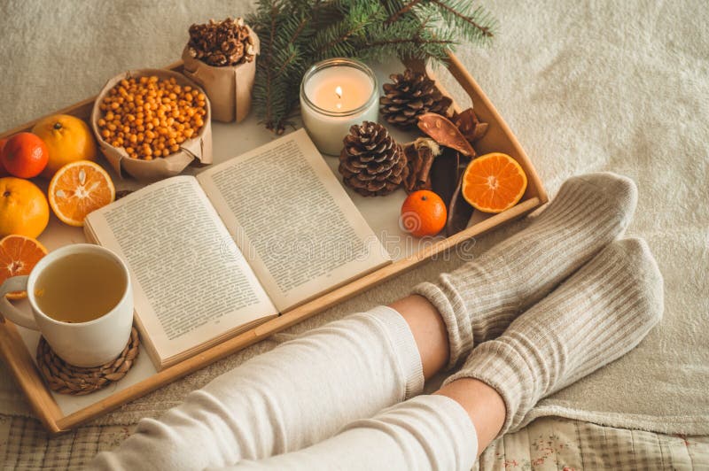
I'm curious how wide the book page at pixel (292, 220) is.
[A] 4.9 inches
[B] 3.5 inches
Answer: A
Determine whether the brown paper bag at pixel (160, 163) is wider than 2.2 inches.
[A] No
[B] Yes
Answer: B
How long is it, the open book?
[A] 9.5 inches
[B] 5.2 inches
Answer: A
